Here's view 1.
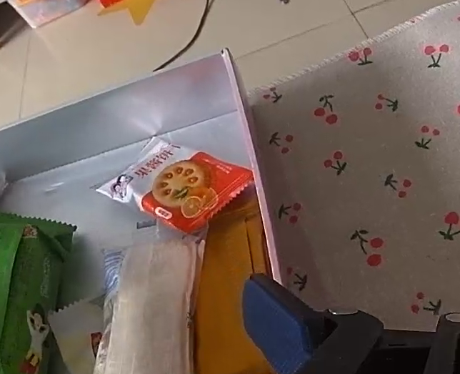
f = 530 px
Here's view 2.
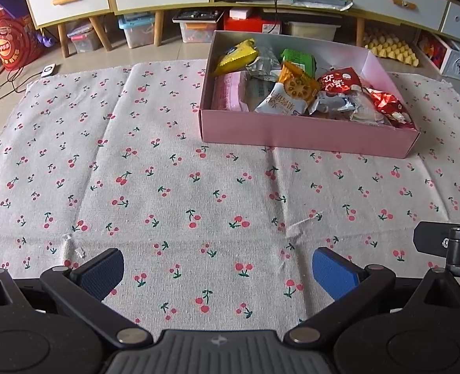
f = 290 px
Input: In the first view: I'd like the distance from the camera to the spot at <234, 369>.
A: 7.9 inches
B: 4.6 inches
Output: A
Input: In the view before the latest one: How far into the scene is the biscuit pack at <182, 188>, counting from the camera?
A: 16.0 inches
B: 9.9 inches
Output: B
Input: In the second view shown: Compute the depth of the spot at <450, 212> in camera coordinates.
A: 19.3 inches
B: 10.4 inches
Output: B
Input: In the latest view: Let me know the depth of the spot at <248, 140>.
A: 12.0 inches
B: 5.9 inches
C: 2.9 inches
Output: A
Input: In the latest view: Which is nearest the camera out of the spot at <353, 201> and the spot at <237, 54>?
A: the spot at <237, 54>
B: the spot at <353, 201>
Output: B
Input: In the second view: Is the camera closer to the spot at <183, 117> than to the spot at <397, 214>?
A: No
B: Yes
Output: A
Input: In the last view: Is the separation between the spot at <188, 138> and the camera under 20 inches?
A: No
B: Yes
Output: B
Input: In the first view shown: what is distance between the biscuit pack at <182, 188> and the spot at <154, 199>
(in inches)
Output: 0.6 inches
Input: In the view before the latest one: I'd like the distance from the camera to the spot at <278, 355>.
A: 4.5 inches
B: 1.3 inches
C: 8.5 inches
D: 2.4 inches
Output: A
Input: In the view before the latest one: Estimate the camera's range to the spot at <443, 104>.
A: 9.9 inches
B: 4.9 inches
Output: A
